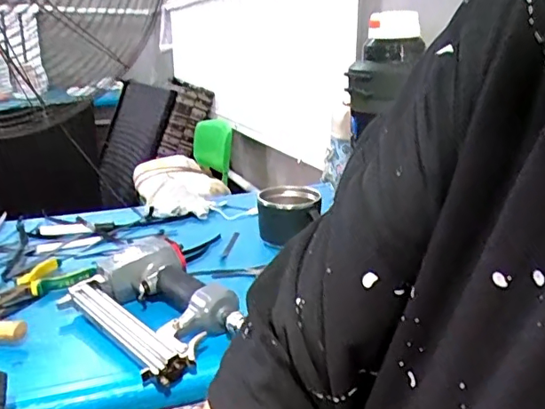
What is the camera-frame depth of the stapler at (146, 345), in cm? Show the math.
Opposite edges: (71, 285), (177, 381)
Physical size parallel to the image plane ≈ 16.7 cm
Size in pixels = √((177 − 71)² + (381 − 285)²) = 143 px
Focal length ≈ 530 px
Depth = focal length × physical size ÷ size in pixels = 530 × 16.7 ÷ 143 = 61.9 cm
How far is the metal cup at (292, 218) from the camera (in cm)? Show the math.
Opposite edges: (257, 214), (320, 214)
Physical size parallel to the image plane ≈ 10.7 cm
Size in pixels = 320 − 257 = 63 px
Depth = focal length × physical size ÷ size in pixels = 530 × 10.7 ÷ 63 = 90.0 cm
